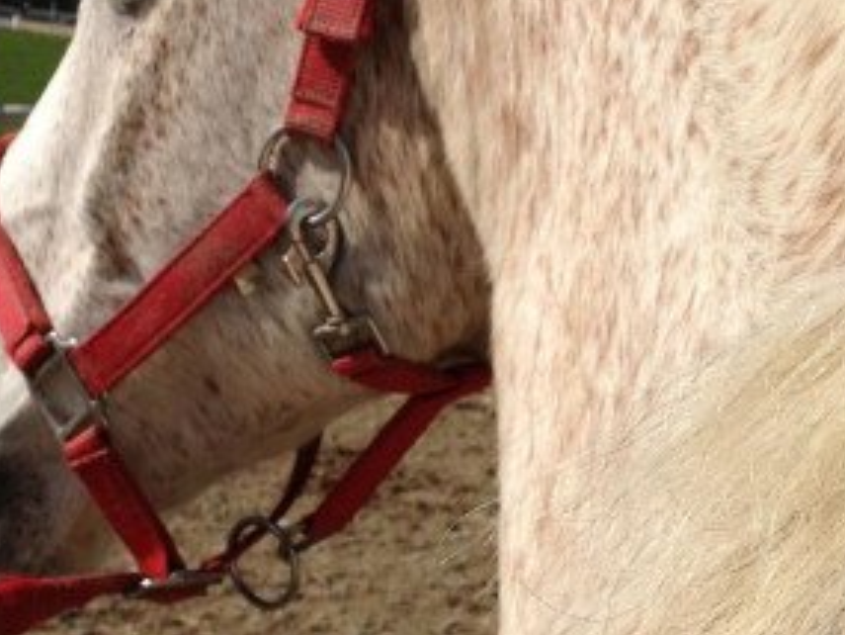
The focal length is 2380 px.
Question: Could you tell me how far apart the metal buckle on halter at 321,283 and the point at 63,491 really are?
[1] 469 mm
[2] 300 mm
[3] 192 mm
Answer: [3]

Question: Which is further off, the point at 701,568 or the point at 84,179?
[1] the point at 84,179
[2] the point at 701,568
Answer: [1]

Question: closest to cam between the point at 570,292 and the point at 63,491?
[1] the point at 570,292
[2] the point at 63,491
Answer: [1]

Question: If I'm looking through this camera, how far away is the metal buckle on halter at 321,283?
[1] 1001 mm
[2] 2065 mm
Answer: [1]

Question: Not the pixel distance, the real one: how far is the point at 570,292 from the point at 701,568?
[1] 151 mm
[2] 338 mm
[3] 505 mm
[4] 226 mm
Answer: [4]

